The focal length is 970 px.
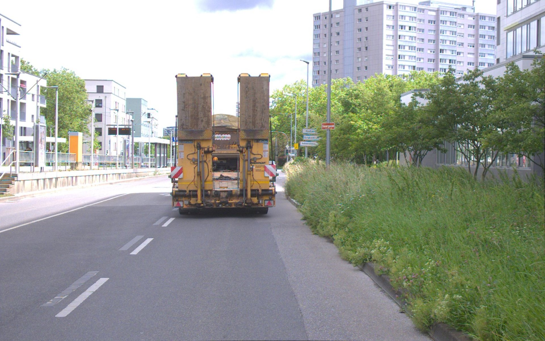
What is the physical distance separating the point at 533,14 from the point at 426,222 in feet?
200

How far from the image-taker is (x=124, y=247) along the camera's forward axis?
649 inches

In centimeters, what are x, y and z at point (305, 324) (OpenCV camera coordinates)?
(32, 143, 890)

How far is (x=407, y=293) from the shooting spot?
904 cm

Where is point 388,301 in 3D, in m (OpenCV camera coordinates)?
(1.24, 1.40, 10.20)

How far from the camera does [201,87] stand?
23.0 meters

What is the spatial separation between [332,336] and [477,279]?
1.32 meters

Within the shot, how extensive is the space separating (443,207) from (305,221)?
7.45 metres

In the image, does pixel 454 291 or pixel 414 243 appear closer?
pixel 454 291

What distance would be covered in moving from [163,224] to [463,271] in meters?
13.5

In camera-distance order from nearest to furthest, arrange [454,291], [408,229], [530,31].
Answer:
1. [454,291]
2. [408,229]
3. [530,31]

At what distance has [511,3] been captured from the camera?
76.4m

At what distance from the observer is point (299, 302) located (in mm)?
10333

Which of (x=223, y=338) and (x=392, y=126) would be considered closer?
(x=223, y=338)

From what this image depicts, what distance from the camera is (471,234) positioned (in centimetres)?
1277

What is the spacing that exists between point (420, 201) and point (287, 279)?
456 centimetres

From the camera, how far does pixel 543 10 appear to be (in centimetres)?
6784

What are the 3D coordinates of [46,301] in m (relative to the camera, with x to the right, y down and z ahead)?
(-2.38, 1.41, 10.31)

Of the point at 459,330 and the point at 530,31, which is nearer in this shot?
the point at 459,330

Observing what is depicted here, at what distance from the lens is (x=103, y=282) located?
11.9 meters

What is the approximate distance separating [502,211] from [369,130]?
98.6 feet

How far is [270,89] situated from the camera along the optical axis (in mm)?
23153

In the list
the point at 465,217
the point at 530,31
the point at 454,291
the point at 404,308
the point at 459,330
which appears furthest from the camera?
the point at 530,31
